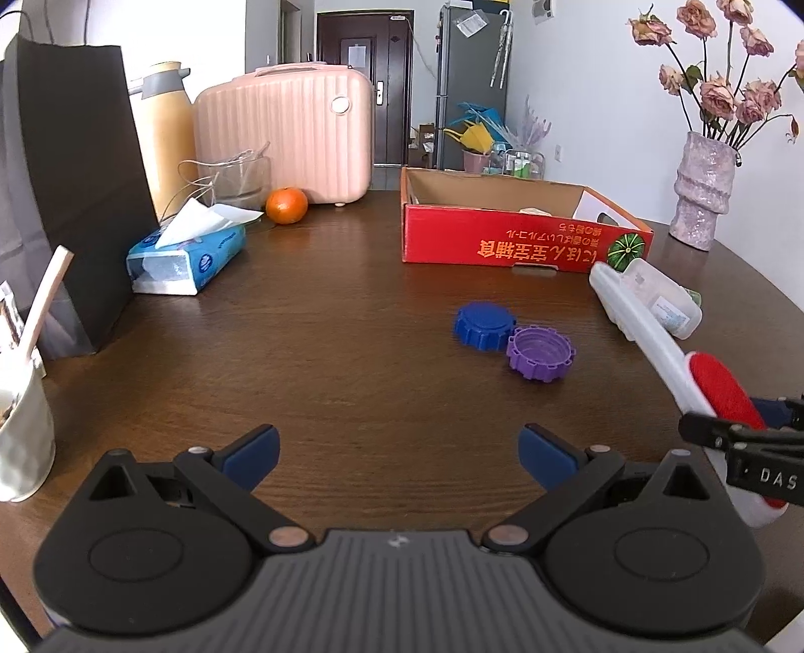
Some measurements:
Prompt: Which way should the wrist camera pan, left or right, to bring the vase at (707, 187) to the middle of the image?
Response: Right.

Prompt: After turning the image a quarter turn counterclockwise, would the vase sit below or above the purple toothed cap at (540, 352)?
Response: Above.

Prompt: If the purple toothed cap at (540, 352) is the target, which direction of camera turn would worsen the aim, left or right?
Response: Left.

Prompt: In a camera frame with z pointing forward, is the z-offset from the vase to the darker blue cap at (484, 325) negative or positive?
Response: Negative.

